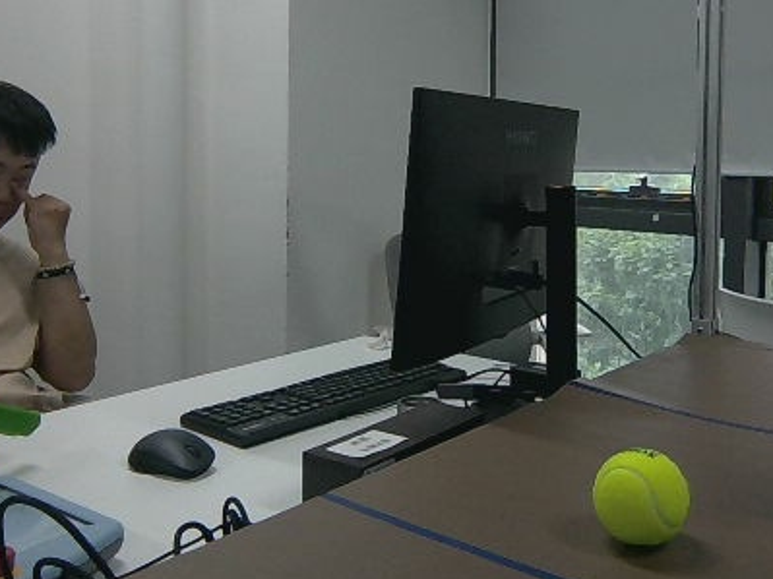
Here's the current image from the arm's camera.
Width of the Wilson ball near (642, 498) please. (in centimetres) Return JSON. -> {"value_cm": 6.7}
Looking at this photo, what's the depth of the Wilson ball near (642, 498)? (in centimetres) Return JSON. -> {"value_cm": 62.8}
